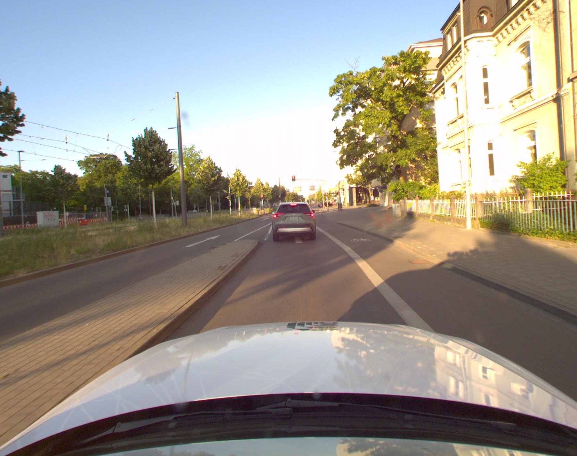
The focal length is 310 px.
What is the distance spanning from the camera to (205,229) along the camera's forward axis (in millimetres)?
20947

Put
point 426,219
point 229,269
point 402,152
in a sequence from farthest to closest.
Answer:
point 402,152 > point 426,219 > point 229,269

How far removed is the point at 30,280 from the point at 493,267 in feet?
34.0

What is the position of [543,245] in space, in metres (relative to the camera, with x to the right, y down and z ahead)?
(6.31, 0.43, 7.36)

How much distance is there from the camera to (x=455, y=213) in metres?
13.5

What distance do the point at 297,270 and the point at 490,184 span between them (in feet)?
44.0

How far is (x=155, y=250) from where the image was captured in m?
12.6

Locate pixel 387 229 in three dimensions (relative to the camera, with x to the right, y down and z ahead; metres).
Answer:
(4.85, 0.05, 14.83)

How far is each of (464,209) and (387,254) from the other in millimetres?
6020

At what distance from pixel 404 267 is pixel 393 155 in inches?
882

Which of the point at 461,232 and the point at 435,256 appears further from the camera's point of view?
the point at 461,232

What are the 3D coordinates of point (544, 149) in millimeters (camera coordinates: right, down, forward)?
(10958, -3282, 12379)

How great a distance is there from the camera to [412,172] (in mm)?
30803

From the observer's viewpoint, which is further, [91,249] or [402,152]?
[402,152]

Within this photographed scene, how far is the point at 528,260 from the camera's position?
619cm

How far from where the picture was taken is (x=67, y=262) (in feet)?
31.7

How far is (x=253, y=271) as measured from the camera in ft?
24.4

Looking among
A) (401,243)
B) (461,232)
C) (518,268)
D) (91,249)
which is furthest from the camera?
(91,249)

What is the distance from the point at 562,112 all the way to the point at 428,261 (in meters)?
9.43

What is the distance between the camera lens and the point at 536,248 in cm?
707

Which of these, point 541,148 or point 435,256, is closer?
point 435,256

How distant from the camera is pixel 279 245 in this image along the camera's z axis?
39.3 feet

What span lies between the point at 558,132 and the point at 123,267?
53.5 feet
